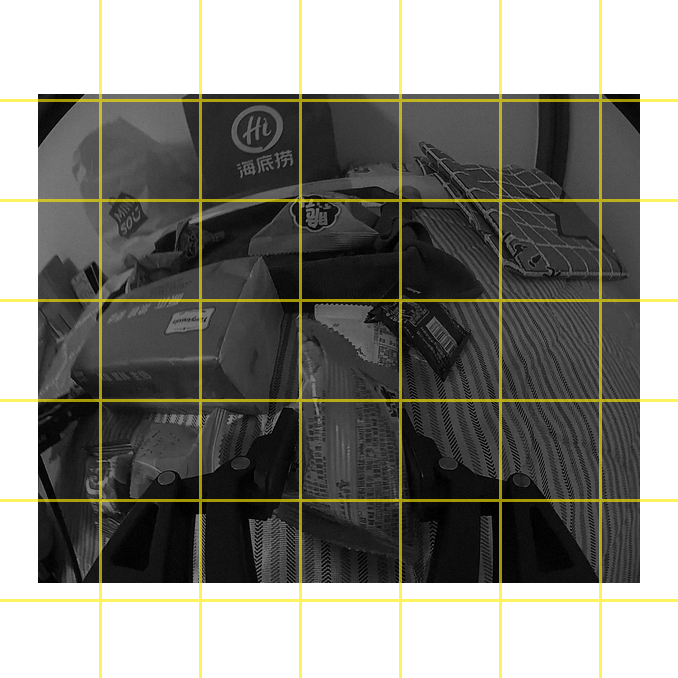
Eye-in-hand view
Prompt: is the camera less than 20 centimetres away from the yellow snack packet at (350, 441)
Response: yes

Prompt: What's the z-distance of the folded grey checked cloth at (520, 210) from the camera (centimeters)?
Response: 24.4 centimetres

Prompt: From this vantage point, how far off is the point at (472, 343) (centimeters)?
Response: 15.1 centimetres

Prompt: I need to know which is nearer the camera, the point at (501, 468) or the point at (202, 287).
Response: the point at (501, 468)

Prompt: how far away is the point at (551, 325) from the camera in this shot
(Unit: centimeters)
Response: 15.2 centimetres

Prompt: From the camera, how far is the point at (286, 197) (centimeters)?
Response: 31.1 centimetres

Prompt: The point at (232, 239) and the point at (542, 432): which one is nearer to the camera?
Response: the point at (542, 432)

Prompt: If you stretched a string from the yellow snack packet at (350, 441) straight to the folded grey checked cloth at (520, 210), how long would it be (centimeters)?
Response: 35.4 centimetres

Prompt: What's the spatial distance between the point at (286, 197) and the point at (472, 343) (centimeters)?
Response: 30.2 centimetres

